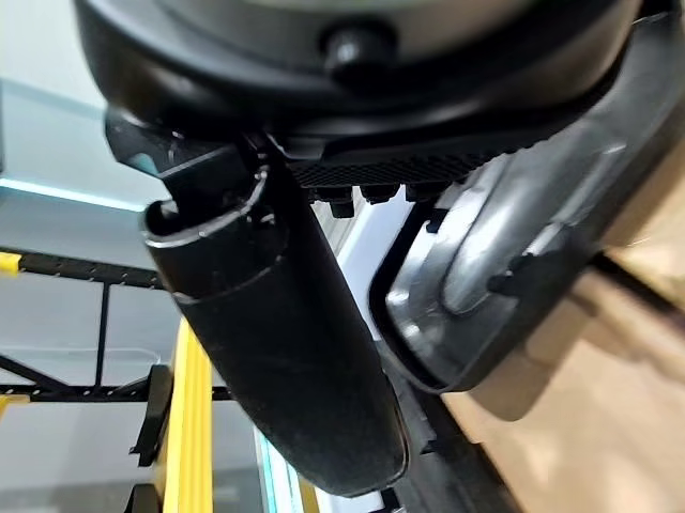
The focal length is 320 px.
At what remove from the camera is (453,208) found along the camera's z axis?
0.291 meters

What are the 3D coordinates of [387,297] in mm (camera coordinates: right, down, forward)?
(48, 33, 344)

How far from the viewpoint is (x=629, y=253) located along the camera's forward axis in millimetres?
180

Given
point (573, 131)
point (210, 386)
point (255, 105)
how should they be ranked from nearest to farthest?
point (255, 105) → point (573, 131) → point (210, 386)

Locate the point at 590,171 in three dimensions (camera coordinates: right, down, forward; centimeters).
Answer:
(15.1, -5.8, 19.7)

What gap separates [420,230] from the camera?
1.048 ft

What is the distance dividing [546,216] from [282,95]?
21.8 cm

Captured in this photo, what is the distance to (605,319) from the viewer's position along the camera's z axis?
18.3 centimetres

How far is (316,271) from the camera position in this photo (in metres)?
0.076

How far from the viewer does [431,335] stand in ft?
0.957

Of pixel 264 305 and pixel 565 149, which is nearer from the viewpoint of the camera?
pixel 264 305

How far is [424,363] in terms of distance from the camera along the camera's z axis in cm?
29.1

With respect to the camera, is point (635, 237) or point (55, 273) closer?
point (635, 237)

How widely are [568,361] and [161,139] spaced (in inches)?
9.03

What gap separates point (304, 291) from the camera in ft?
0.245

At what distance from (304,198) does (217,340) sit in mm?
40

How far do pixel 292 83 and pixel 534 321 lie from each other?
21.7 centimetres

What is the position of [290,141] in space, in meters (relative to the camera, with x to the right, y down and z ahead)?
(-0.010, -0.024, 0.063)

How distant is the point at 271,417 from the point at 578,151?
0.244m

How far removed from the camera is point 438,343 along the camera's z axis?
0.923 feet

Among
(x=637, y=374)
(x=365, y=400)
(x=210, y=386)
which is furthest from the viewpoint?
(x=210, y=386)

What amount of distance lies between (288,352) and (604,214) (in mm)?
199

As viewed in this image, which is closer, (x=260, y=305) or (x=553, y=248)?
(x=260, y=305)
